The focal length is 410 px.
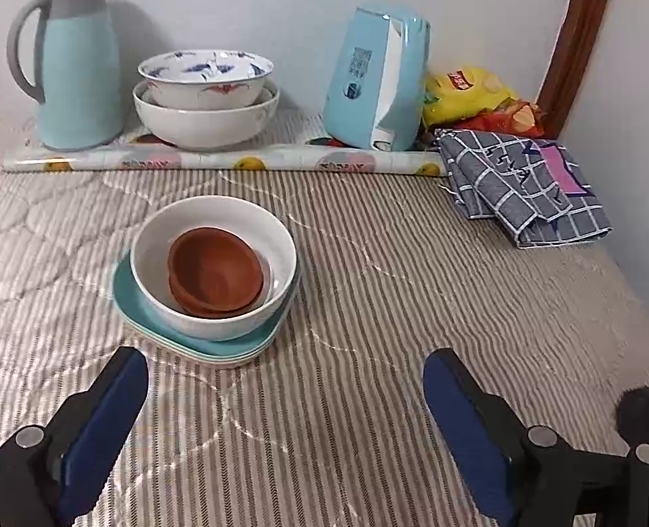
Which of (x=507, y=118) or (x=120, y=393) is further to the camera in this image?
(x=507, y=118)

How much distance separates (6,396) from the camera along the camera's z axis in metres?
0.236

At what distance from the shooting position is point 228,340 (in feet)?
0.950

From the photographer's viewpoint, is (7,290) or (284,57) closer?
(7,290)

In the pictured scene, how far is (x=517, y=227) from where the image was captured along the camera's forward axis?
1.484 feet

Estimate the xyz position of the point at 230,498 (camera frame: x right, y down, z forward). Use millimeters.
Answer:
(-59, 158, 237)

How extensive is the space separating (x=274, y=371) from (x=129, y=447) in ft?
0.416

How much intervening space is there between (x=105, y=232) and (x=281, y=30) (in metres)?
0.407

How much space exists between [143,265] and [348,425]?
19.1 cm

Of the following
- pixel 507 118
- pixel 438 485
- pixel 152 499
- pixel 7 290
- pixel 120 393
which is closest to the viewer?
pixel 120 393

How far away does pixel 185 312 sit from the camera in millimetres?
279

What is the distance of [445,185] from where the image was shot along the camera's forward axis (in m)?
0.562

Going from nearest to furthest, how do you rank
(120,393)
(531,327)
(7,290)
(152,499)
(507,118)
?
(120,393), (152,499), (7,290), (531,327), (507,118)

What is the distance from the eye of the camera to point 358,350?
34.2 centimetres

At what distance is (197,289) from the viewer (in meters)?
0.287

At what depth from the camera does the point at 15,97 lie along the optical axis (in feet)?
1.622

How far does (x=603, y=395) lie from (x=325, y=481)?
0.310m

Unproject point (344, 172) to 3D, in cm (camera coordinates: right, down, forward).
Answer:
(2.8, -11.9, 53.1)

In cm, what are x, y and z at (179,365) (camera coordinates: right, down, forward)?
(-11.2, 8.1, 30.0)

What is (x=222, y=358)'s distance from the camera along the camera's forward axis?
27.6 cm

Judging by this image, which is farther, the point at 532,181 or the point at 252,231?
the point at 532,181

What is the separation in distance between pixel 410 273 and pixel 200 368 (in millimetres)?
231

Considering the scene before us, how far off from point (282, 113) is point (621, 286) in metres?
0.595
